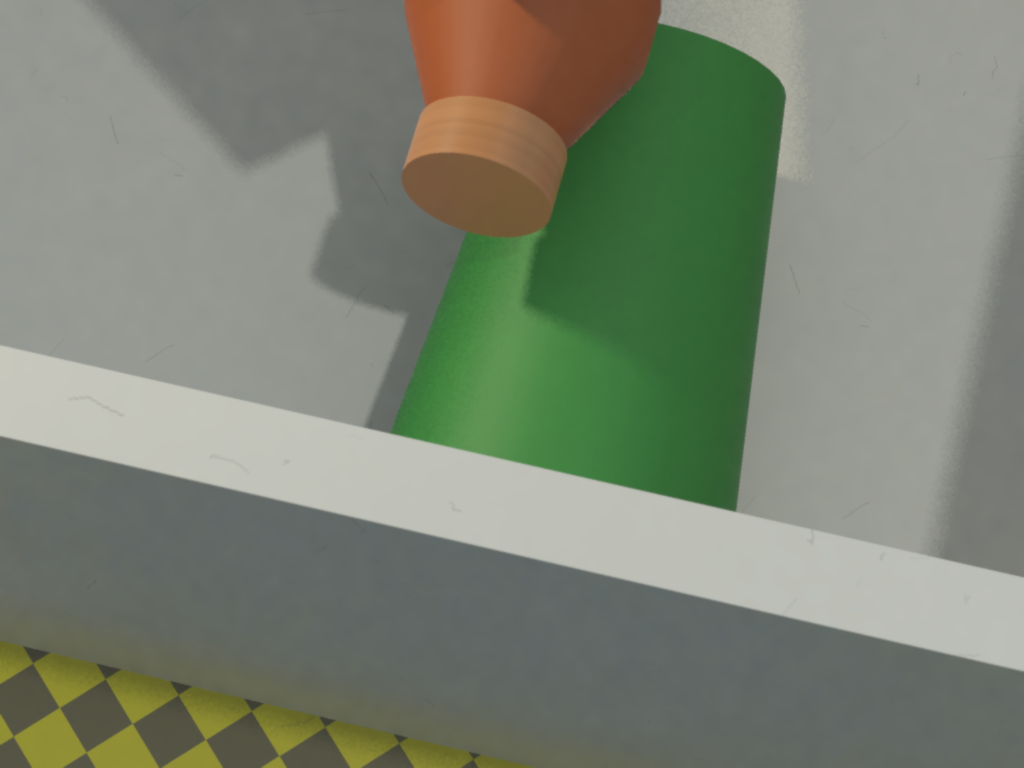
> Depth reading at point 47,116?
Approximately 73.7 centimetres
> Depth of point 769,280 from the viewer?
Approximately 71.9 centimetres
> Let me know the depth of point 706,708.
Approximately 57.2 centimetres
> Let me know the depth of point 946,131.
Approximately 72.7 centimetres
